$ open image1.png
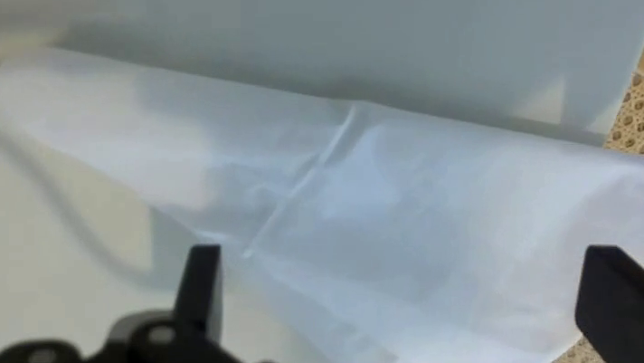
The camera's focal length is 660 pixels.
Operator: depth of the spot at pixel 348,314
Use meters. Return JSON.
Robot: {"answer_m": 0.242}
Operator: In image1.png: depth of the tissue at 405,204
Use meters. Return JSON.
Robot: {"answer_m": 0.226}
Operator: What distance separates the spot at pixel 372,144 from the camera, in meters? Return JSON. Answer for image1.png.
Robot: {"answer_m": 0.218}
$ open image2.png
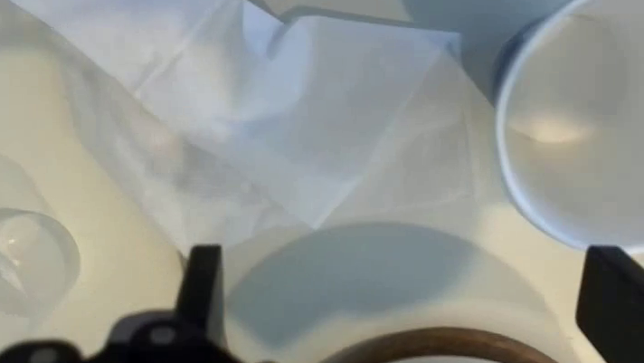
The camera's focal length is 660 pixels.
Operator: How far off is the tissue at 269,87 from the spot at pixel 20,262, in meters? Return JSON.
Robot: {"answer_m": 0.190}
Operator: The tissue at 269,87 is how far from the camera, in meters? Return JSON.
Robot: {"answer_m": 0.332}
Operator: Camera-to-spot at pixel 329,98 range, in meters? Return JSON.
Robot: {"answer_m": 0.338}
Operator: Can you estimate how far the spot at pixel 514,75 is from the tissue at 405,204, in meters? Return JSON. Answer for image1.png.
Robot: {"answer_m": 0.055}
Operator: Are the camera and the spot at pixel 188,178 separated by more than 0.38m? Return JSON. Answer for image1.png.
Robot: {"answer": false}
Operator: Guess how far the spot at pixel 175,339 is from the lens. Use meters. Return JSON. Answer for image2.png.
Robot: {"answer_m": 0.112}
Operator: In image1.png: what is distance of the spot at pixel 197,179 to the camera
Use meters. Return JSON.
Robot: {"answer_m": 0.217}
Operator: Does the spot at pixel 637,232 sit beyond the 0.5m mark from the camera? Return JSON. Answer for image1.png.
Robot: {"answer": false}
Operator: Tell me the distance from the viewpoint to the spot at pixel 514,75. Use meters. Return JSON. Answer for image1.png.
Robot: {"answer_m": 0.225}
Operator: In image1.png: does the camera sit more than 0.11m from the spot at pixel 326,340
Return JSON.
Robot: {"answer": true}
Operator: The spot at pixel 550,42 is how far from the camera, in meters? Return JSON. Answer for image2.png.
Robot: {"answer_m": 0.318}
